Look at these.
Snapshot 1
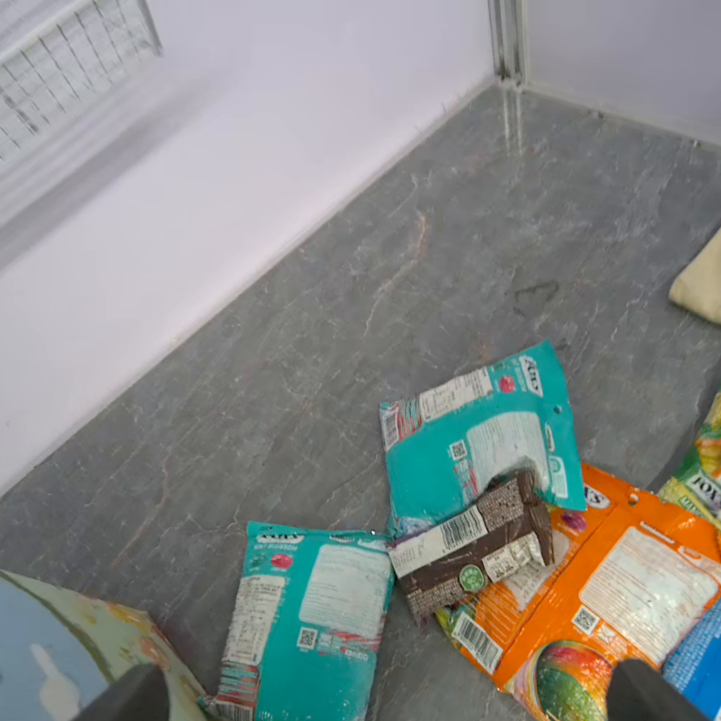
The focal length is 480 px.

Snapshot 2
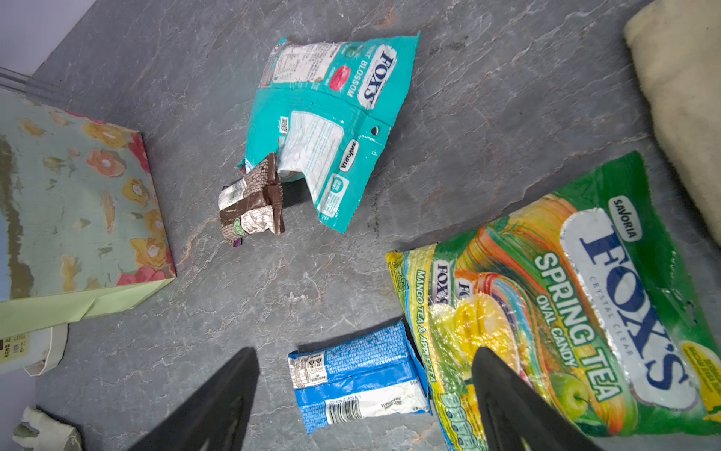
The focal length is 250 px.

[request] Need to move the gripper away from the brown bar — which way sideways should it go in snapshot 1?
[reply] left
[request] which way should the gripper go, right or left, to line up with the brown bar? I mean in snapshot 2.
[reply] left
